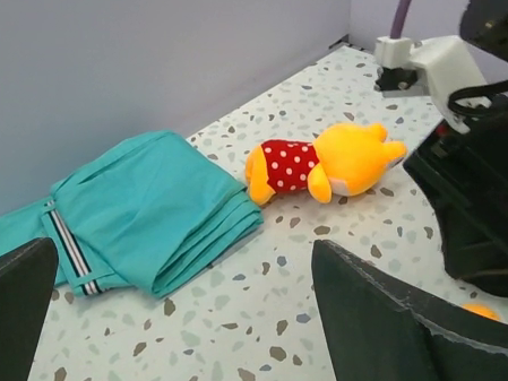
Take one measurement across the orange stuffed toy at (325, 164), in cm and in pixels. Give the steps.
True span ≈ 20.2 cm
Edge pixels: (249, 183), (404, 146)
Span in pixels = √((404 - 249)² + (183 - 146)²) = 159 px
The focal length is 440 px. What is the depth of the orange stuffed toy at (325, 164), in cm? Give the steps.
Depth = focal length × true span / span in pixels = 440 × 20.2 / 159 = 55.9 cm
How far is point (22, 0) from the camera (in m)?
0.535
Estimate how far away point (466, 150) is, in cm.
28.3
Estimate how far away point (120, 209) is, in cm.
59.7
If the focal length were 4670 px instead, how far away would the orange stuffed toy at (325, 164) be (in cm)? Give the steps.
Depth = focal length × true span / span in pixels = 4670 × 20.2 / 159 = 593.3 cm
